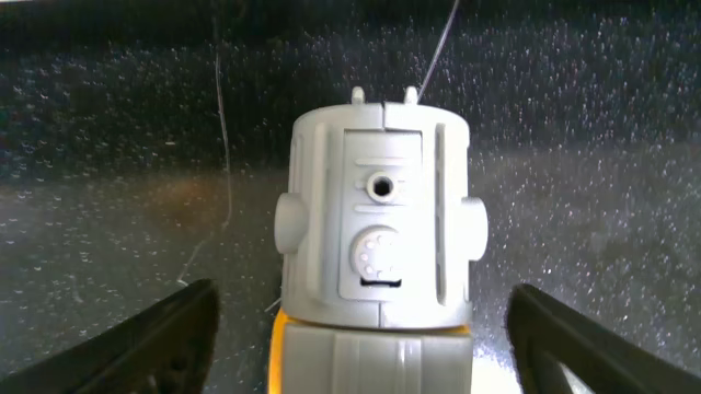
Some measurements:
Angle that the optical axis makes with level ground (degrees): 77°
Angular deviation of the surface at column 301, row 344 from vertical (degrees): 73°
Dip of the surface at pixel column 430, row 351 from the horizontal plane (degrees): 8°
